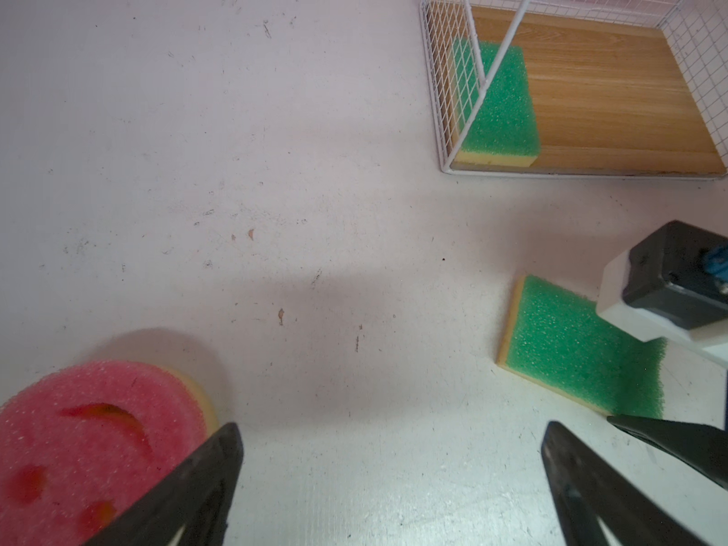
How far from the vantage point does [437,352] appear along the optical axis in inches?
8.50

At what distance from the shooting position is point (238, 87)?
0.27 meters

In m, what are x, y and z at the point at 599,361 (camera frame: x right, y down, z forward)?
(0.171, 0.060, 0.208)

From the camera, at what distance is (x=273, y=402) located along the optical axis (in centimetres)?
20.2

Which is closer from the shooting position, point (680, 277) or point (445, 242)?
point (680, 277)

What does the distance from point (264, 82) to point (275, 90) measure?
13mm

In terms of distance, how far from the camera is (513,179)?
0.27 meters

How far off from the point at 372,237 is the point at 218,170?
0.426 feet

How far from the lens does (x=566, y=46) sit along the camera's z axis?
1.000 ft

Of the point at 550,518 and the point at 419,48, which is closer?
the point at 550,518

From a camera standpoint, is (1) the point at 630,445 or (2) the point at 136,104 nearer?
(1) the point at 630,445

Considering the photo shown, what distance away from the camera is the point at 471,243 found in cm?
24.3

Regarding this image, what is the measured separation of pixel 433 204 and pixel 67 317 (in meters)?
0.26

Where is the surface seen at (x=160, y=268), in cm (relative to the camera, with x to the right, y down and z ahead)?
(-13.9, -0.3, 22.3)

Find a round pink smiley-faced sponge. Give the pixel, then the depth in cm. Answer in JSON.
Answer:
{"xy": [79, 424], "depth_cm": 16.2}

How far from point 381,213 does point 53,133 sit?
0.25 metres

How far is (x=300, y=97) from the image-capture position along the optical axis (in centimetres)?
27.5

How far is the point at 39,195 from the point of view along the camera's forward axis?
0.23m
